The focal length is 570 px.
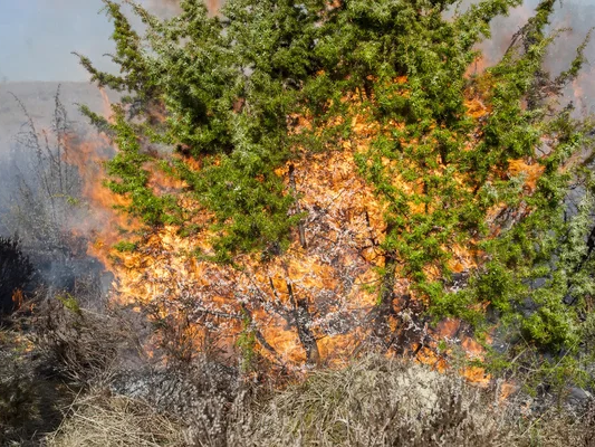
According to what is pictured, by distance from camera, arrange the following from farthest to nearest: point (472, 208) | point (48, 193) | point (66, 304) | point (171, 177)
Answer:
point (48, 193)
point (171, 177)
point (472, 208)
point (66, 304)

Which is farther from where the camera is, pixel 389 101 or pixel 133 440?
pixel 389 101

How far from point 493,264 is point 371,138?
4.00 m

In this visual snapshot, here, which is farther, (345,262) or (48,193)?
(48,193)

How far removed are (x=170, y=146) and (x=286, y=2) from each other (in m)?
4.34

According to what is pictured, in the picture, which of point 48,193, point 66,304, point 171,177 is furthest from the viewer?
point 48,193

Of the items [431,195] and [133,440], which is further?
[431,195]

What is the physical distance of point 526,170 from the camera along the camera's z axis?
39.7 feet

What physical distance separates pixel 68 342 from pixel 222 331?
11.9ft

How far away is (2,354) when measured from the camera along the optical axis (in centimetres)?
1096

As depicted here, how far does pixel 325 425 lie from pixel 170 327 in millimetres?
3417

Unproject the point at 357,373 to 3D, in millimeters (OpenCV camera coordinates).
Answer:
(652, 1623, 6105)

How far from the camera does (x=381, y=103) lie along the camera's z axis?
11.9 meters

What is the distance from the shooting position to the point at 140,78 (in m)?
16.2

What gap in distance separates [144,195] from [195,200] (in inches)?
43.8

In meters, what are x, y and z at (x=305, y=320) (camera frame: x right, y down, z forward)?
(0.18, 2.19, 12.82)

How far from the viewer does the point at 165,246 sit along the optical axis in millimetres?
13003

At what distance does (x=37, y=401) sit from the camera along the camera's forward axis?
818 centimetres

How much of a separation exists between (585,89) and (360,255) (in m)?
42.7

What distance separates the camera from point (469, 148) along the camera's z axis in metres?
12.3

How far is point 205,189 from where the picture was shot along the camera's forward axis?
40.3 feet

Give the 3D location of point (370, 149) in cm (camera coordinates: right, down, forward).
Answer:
(152, -156, 1183)

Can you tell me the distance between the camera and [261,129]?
12.4 meters
